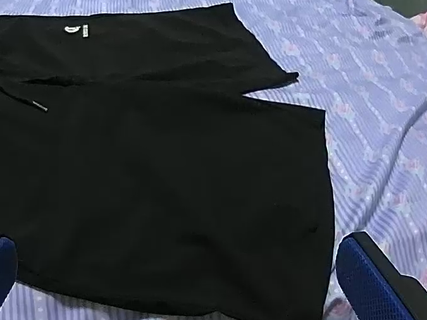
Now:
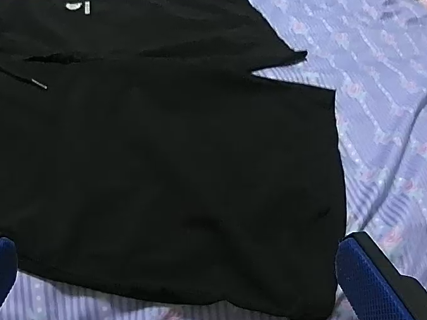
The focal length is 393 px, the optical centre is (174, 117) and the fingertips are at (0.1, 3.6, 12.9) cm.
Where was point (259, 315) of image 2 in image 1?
out of view
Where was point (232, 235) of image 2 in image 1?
[224, 249]
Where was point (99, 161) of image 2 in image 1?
[97, 180]
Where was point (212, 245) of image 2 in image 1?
[205, 259]
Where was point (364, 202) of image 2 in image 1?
[351, 217]
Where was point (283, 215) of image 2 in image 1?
[273, 230]
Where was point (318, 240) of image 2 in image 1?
[307, 254]
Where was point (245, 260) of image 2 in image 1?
[237, 273]
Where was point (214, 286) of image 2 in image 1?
[207, 298]
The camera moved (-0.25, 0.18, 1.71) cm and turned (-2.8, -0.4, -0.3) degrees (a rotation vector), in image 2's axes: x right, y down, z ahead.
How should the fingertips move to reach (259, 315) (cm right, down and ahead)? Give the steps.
Same point in image 1: out of view, so can't triangulate
Depth ≈ 26.4 cm
Right of the camera ≈ 6.4 cm
Down from the camera ≈ 14.9 cm
Offset = (right, down, depth) − fingertips = (6.4, 14.9, 26.4) − (0.1, 3.6, 12.9) = (6.3, 11.3, 13.5) cm
Between the fingers? no
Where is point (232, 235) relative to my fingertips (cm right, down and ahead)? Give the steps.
Same point in image 1: (224, 249)
Lens distortion: small
Corrected for the turn = (224, 249) rotated by (2.8, 0.4, 0.3) degrees = (225, 228)
Parallax in x = 225 − 232 = -7 px, too small to triangulate
Depth ≈ 28.2 cm
Right of the camera ≈ 4.3 cm
Down from the camera ≈ 8.8 cm
Offset = (right, down, depth) − fingertips = (4.3, 8.8, 28.2) − (0.1, 3.6, 12.9) = (4.2, 5.2, 15.3) cm
Between the fingers? no
